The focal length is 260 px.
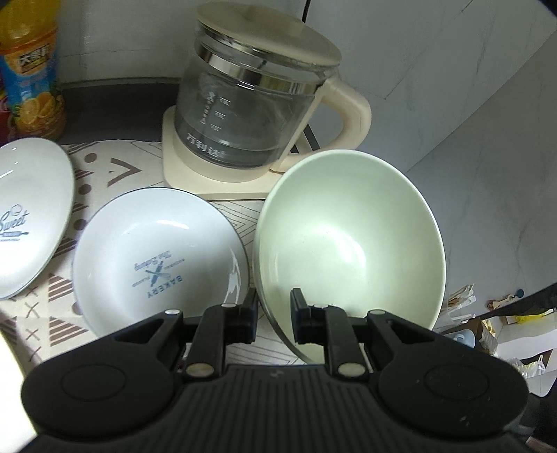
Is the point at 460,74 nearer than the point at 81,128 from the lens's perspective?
No

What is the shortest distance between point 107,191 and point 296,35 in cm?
25.9

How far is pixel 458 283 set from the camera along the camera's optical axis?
69.6cm

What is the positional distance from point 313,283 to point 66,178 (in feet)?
0.883

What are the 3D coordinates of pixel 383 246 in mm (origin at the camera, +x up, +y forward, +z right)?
(-12, 206, 90)

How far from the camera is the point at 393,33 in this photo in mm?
313

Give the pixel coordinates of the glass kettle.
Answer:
(251, 115)

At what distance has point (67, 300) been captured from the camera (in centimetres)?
18.6

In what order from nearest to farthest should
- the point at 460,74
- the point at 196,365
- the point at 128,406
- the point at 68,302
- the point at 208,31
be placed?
the point at 128,406 < the point at 196,365 < the point at 208,31 < the point at 68,302 < the point at 460,74

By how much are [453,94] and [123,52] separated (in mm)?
718

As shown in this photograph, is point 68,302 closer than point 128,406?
No

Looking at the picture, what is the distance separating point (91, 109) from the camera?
26.7 centimetres

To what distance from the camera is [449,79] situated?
1.406 ft

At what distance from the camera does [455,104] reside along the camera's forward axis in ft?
1.714

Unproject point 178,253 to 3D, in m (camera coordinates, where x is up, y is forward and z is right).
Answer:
(-0.021, 0.254, -0.102)

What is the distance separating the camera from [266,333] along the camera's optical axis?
0.257 metres

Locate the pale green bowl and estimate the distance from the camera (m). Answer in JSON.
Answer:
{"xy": [352, 240], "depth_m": 0.216}

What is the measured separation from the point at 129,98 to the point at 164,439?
1.297 feet

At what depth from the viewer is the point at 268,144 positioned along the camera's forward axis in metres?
0.255
